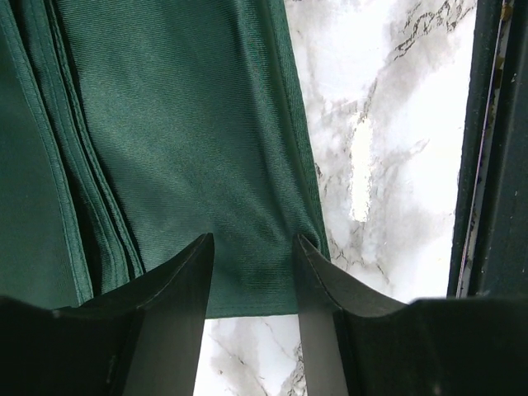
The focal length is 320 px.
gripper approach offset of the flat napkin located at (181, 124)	4cm
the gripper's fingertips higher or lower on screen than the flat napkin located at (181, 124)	lower
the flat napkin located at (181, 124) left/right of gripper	left
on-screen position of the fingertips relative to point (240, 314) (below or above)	above
